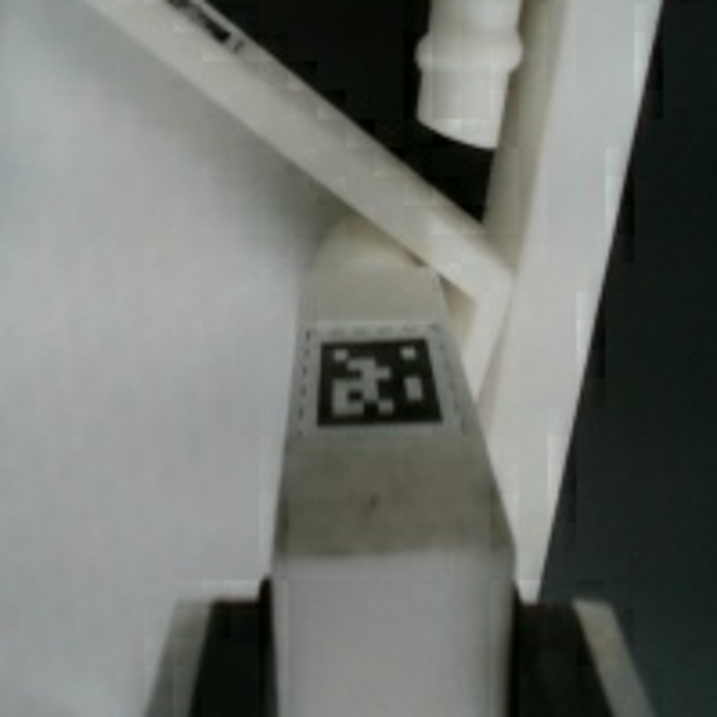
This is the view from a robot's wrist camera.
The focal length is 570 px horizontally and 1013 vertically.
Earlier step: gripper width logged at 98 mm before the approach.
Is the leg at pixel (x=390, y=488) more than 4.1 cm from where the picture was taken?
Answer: Yep
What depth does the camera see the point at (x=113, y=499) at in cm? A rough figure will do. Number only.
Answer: 17
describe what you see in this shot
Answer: A close-up of off-white bars meeting at an angle and a tapered pale part between two dark gripper jaws, with a pale surface on the left and a dark background on the right.
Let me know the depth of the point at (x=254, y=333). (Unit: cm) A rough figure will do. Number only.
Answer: 16
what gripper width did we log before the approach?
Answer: The logged gripper width was 98 mm.
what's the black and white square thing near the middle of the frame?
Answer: It's a printed square fiducial marker stuck on a pale, tapered part.
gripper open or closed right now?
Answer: The dark jaws at the bottom are apart, one on each side of a pale block-like part, so it's at least partly open.
